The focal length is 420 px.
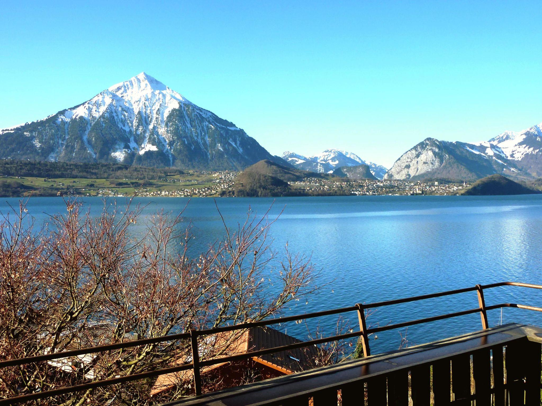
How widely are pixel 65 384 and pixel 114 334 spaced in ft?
4.37

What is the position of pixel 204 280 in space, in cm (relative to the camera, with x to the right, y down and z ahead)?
(-172, 200, 1088)

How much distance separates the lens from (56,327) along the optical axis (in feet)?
30.6

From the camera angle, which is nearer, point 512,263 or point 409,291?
point 409,291

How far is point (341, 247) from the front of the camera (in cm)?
5844

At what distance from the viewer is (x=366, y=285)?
1422 inches

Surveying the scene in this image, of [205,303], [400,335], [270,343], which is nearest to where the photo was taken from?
[205,303]

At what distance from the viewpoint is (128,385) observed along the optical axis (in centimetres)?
884

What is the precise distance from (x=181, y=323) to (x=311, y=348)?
340 inches

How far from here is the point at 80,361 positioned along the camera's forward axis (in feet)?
24.5

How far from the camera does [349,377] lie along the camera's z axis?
451 centimetres

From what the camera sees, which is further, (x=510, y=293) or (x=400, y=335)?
(x=510, y=293)

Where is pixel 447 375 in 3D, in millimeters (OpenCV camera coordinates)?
(2107, 2066, 5047)

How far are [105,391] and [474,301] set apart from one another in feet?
94.2

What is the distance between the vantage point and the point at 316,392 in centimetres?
420

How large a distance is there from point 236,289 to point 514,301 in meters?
28.4

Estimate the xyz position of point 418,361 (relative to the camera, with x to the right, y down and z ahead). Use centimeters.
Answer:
(170, 183, 489)

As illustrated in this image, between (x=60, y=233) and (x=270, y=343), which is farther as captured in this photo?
(x=270, y=343)

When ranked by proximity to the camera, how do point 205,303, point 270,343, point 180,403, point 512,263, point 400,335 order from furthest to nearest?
point 512,263 > point 400,335 > point 270,343 > point 205,303 > point 180,403

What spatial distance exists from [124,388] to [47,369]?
155 cm

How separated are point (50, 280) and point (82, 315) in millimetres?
1197

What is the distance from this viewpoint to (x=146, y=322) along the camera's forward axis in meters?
9.88

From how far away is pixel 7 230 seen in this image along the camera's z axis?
35.2 meters
